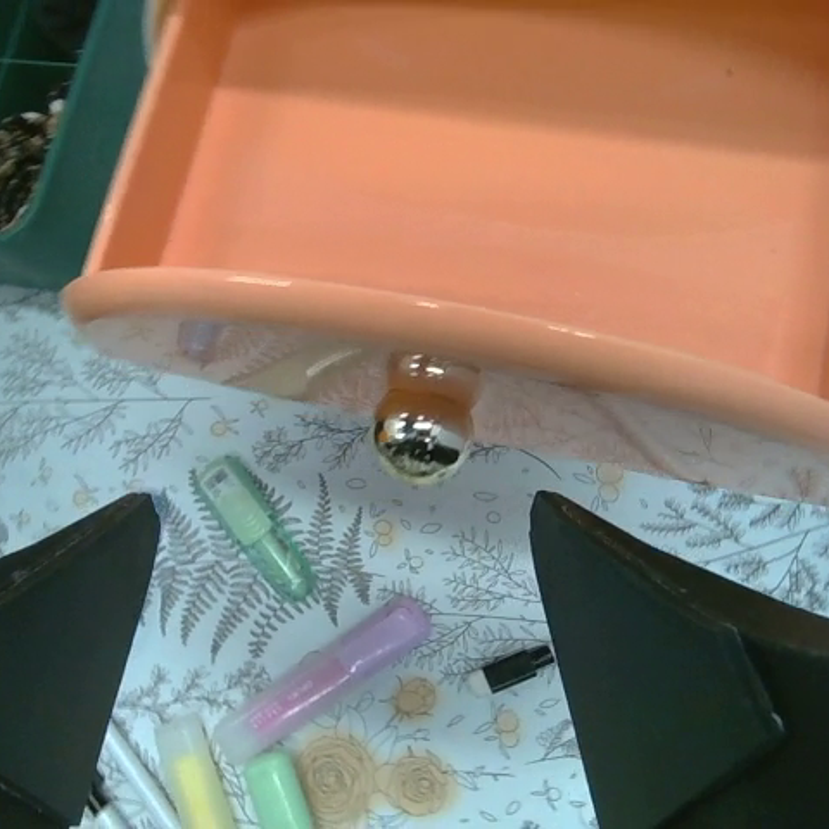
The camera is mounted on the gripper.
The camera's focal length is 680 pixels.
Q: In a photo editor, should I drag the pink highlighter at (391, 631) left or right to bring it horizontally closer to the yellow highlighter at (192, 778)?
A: left
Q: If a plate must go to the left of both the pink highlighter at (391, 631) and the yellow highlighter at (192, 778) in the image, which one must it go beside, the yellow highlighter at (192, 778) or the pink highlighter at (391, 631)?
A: the yellow highlighter
